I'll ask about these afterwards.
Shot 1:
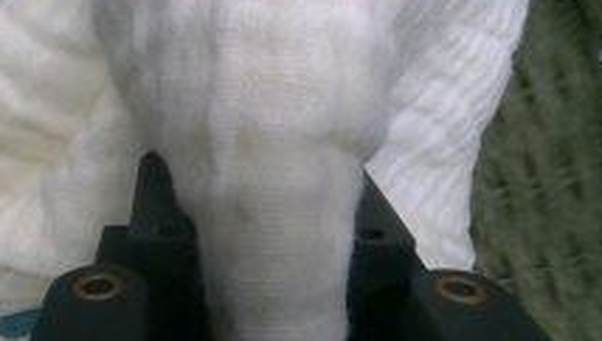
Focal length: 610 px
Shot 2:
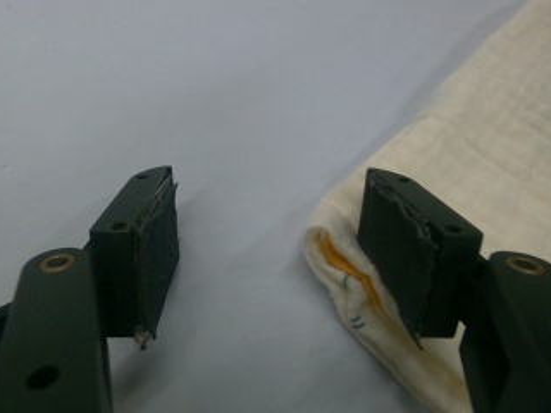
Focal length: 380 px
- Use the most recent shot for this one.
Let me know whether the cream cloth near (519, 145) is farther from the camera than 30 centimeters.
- Nope
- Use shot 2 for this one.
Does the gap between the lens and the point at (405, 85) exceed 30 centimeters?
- Nope
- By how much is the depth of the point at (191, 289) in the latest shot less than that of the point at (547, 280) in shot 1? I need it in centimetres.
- 7.6 centimeters
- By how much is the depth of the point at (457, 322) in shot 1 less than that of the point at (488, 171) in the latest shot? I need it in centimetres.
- 5.6 centimeters
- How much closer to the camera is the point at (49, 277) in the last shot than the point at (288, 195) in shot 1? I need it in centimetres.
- 2.1 centimeters
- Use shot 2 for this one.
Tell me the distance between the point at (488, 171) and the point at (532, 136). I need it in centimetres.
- Around 2.6 centimeters
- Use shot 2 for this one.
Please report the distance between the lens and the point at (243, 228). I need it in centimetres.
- Around 11.0 centimeters
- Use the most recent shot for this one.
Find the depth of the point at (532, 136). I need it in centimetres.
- Around 13.9 centimeters
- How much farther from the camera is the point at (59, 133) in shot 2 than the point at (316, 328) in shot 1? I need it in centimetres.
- 3.3 centimeters
